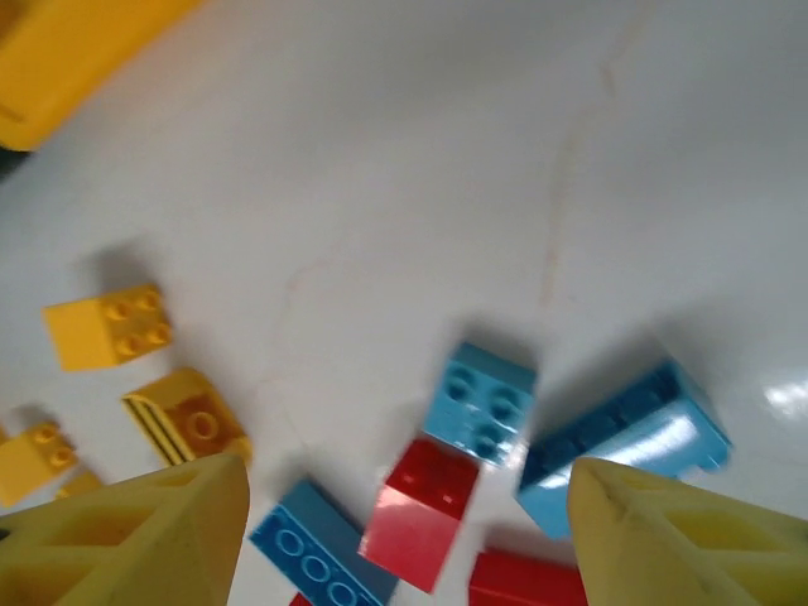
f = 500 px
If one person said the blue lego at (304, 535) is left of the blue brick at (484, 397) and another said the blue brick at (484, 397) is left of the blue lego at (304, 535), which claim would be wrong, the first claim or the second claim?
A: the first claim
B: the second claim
B
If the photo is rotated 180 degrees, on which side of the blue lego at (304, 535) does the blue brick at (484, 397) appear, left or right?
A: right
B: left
B
